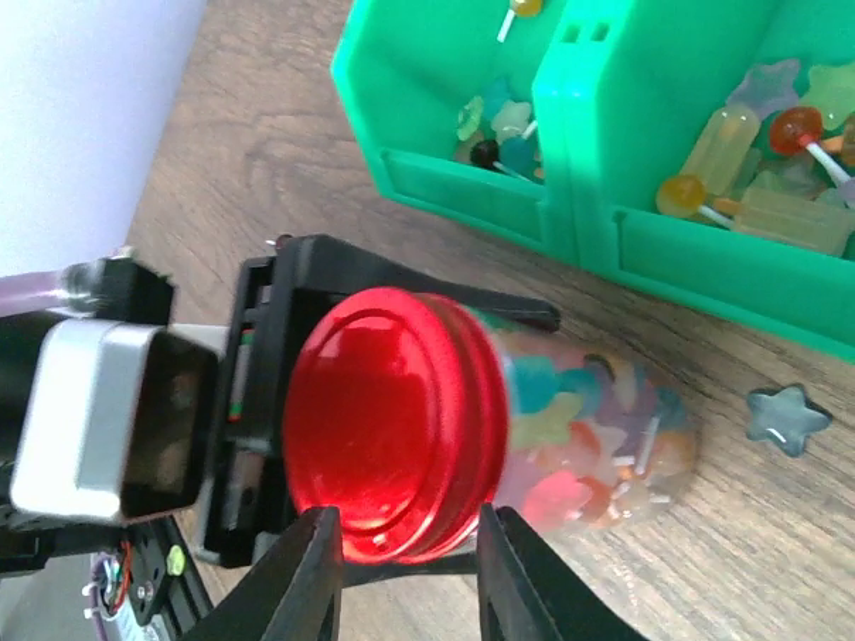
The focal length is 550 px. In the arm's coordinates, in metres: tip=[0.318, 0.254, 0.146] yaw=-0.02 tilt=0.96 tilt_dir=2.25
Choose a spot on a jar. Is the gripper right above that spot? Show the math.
Jar: pixel (432, 409)
Spot straight below the gripper: (592, 516)
Gap right in the image ≈ -0.004 m
Gap up in the image ≈ 0.024 m
Image right, in the arm's axes = (cos(yaw), sin(yaw)) = (cos(-0.02), sin(-0.02)) = (1.000, -0.020)
Image up, in the arm's axes = (-sin(yaw), cos(yaw)) = (0.020, 1.000)
Move = gap right * image right + gap up * image up = -0.004 * (1.000, -0.020) + 0.024 * (0.020, 1.000) = (-0.004, 0.024) m
Goal = tip + move = (0.318, 0.254) + (-0.004, 0.024) = (0.314, 0.278) m
Length of the move = sqrt((-0.004)^2 + 0.024^2) = 0.024 m
Lined up (within 0.02 m)? 0.024 >= 0.02, so no
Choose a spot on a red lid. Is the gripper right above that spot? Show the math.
Red lid: pixel (397, 416)
Spot straight below the gripper: (592, 516)
Gap right in the image ≈ -0.014 m
Gap up in the image ≈ 0.023 m
Image right, in the arm's axes = (cos(yaw), sin(yaw)) = (cos(-0.02), sin(-0.02)) = (1.000, -0.020)
Image up, in the arm's axes = (-sin(yaw), cos(yaw)) = (0.020, 1.000)
Move = gap right * image right + gap up * image up = -0.014 * (1.000, -0.020) + 0.023 * (0.020, 1.000) = (-0.014, 0.023) m
Goal = tip + move = (0.318, 0.254) + (-0.014, 0.023) = (0.304, 0.277) m
Length of the move = sqrt((-0.014)^2 + 0.023^2) = 0.027 m
Lined up (within 0.02 m)? 0.027 >= 0.02, so no
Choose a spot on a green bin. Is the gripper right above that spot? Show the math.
Green bin: pixel (623, 78)
Spot straight below the gripper: (592, 516)
Gap right in the image ≈ 0.025 m
Gap up in the image ≈ 0.116 m
Image right, in the arm's axes = (cos(yaw), sin(yaw)) = (cos(-0.02), sin(-0.02)) = (1.000, -0.020)
Image up, in the arm's axes = (-sin(yaw), cos(yaw)) = (0.020, 1.000)
Move = gap right * image right + gap up * image up = 0.025 * (1.000, -0.020) + 0.116 * (0.020, 1.000) = (0.027, 0.116) m
Goal = tip + move = (0.318, 0.254) + (0.027, 0.116) = (0.345, 0.370) m
Length of the move = sqrt(0.027^2 + 0.116^2) = 0.119 m
Lined up (within 0.02 m)? 0.119 >= 0.02, so no
